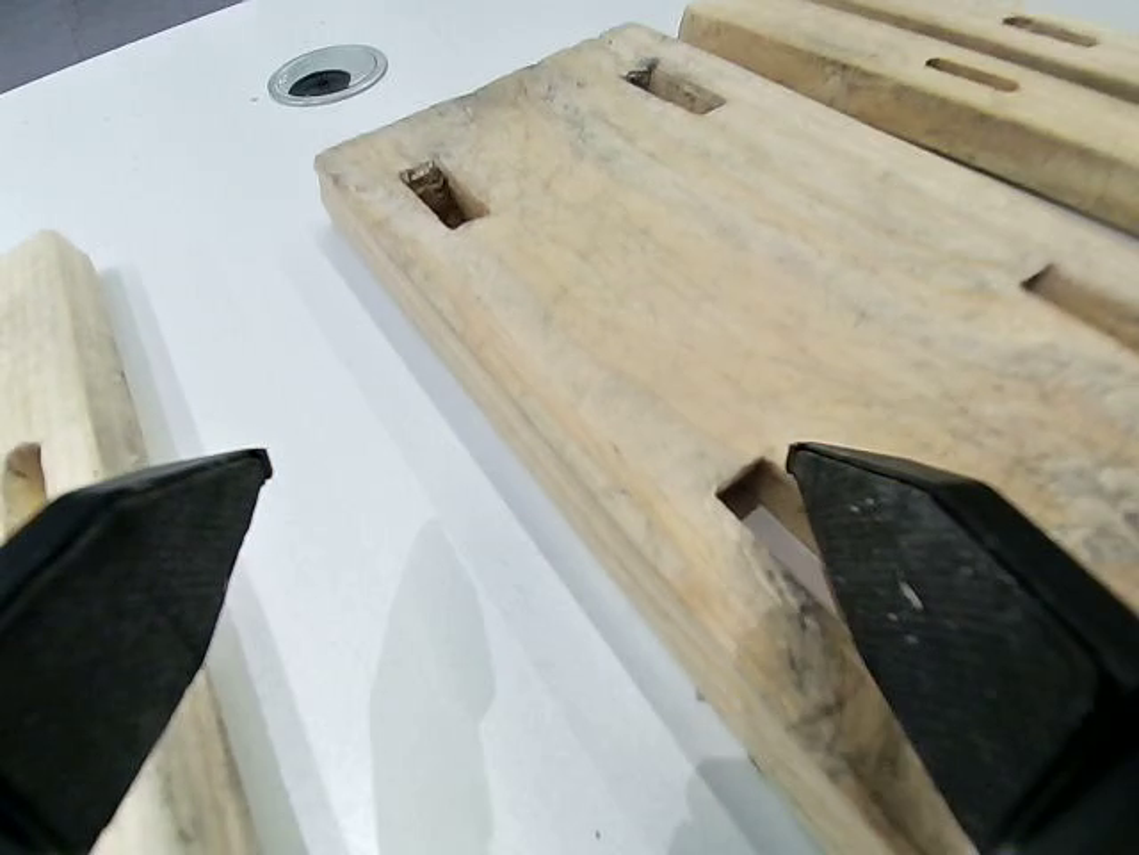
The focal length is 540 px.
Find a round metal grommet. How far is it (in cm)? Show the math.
Pixel: (339, 72)
Edge pixels: (270, 89), (385, 60)
Span in pixels = √((385 - 270)² + (89 - 60)²) = 119 px
True span ≈ 6.3 cm
Distance from the camera = focal length × true span / span in pixels = 540 × 6.3 / 119 = 28.6 cm
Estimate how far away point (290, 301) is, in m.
0.187
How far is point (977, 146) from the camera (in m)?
0.184
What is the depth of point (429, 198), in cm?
18.2
